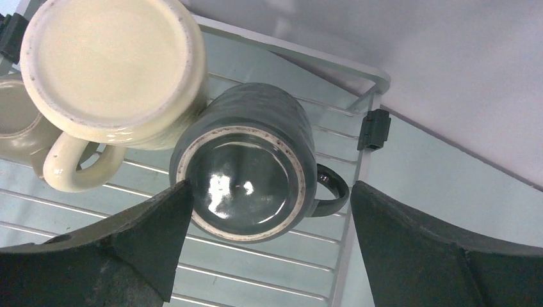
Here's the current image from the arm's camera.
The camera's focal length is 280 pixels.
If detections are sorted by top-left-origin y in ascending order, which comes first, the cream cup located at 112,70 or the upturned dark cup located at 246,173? The cream cup
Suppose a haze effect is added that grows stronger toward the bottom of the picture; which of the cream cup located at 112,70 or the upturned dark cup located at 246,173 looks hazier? The upturned dark cup
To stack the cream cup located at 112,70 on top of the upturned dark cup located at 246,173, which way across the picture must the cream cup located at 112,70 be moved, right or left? Right
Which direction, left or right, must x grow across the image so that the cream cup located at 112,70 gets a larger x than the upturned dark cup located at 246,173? Left
